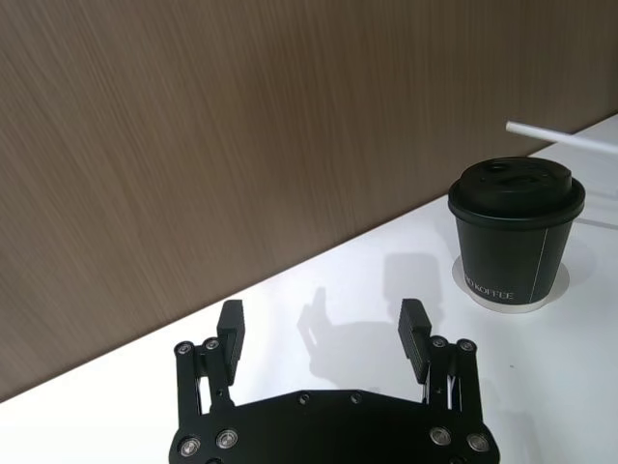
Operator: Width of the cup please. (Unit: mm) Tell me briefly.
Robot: The width across the cup works out to 82 millimetres.
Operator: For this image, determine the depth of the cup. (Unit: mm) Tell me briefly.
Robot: The cup appears at a camera distance of 239 millimetres.
